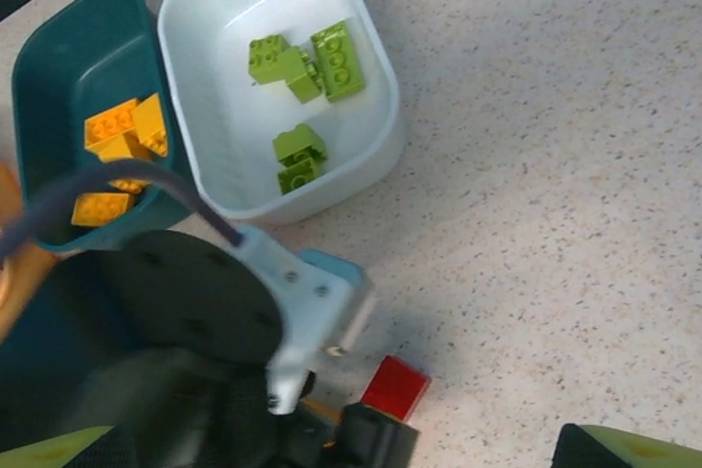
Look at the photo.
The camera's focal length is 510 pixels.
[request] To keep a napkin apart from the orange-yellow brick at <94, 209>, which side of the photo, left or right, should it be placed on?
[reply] right
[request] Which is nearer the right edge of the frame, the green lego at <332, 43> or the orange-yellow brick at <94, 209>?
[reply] the green lego
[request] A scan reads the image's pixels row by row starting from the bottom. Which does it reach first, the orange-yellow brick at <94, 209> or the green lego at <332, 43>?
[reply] the orange-yellow brick
